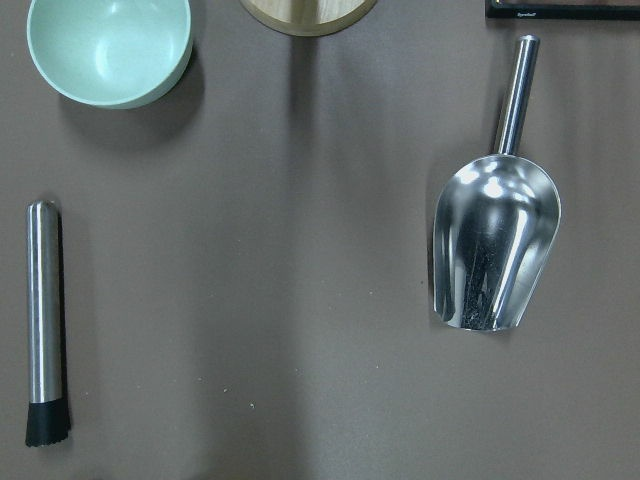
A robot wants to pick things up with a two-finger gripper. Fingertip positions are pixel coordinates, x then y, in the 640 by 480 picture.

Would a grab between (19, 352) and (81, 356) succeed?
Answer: Yes

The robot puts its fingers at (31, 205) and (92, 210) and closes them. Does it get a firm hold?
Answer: No

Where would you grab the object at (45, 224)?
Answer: [[25, 320], [74, 315]]

